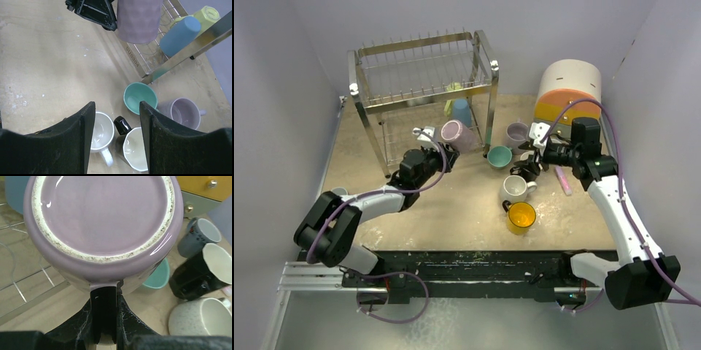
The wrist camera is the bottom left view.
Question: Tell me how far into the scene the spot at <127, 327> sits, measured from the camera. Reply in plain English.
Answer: Along the camera's viewing axis, the spot at <127, 327> is 81 millimeters out.

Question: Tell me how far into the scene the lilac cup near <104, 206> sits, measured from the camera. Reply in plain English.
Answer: Along the camera's viewing axis, the lilac cup near <104, 206> is 90 millimeters out.

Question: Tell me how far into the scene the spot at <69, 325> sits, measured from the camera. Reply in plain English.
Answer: Along the camera's viewing axis, the spot at <69, 325> is 85 millimeters out.

